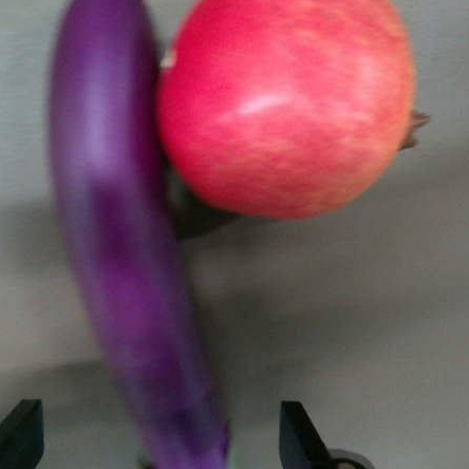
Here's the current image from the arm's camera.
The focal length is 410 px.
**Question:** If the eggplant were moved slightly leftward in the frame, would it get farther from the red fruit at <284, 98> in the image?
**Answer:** Yes

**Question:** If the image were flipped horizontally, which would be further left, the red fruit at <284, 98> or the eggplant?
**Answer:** The red fruit

